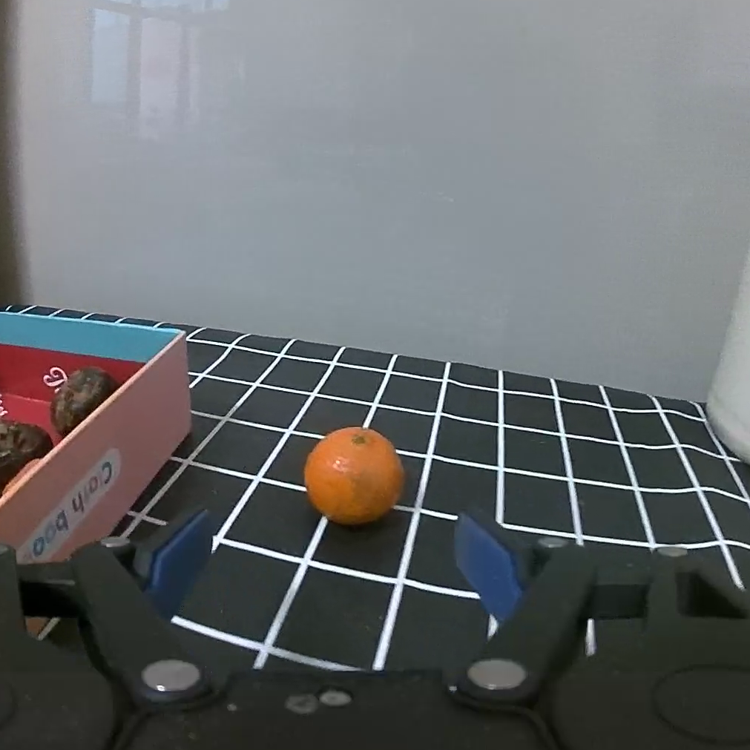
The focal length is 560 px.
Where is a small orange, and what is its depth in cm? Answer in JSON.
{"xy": [353, 484], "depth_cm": 21.8}
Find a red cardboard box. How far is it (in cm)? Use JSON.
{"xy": [142, 403], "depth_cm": 23.1}
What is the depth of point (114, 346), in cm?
28.1
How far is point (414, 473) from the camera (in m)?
0.270
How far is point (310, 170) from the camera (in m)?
0.403
